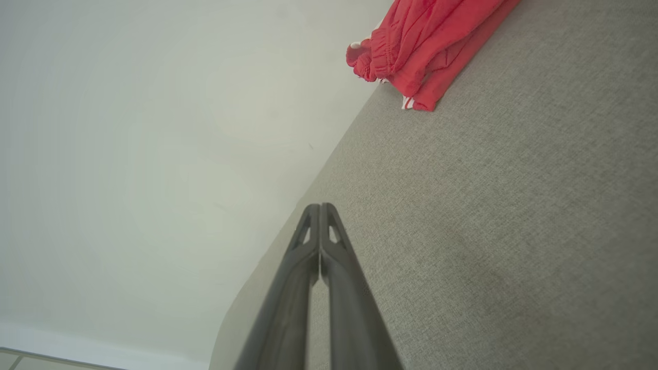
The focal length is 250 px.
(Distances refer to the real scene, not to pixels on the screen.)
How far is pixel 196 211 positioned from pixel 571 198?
742 millimetres

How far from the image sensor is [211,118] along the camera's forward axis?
1.888 feet

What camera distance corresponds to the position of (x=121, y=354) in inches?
37.57

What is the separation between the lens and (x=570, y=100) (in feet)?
0.50

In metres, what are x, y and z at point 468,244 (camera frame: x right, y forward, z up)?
(0.095, 0.170, -0.027)

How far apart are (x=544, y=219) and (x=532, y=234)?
10 mm

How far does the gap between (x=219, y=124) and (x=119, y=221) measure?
0.41 m

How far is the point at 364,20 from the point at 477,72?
37.4cm

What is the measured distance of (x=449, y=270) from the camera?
0.17 metres

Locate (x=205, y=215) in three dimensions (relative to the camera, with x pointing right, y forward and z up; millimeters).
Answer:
(-340, 695, -28)

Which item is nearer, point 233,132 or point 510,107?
point 510,107

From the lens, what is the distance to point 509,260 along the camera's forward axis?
14.6 centimetres

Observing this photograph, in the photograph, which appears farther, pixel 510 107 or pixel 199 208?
pixel 199 208

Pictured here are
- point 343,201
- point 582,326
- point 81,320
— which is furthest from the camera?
point 81,320

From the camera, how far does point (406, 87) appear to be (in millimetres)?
259

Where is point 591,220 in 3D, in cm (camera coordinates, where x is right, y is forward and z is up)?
(13.1, 12.1, -0.8)

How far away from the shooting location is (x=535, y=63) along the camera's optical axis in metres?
0.18

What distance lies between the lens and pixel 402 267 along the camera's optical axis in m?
0.21

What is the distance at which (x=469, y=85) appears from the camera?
0.24 metres

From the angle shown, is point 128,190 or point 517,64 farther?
point 128,190

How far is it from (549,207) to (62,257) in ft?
3.58

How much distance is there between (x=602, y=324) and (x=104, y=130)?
0.81 m

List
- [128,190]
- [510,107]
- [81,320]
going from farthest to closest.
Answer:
[81,320]
[128,190]
[510,107]
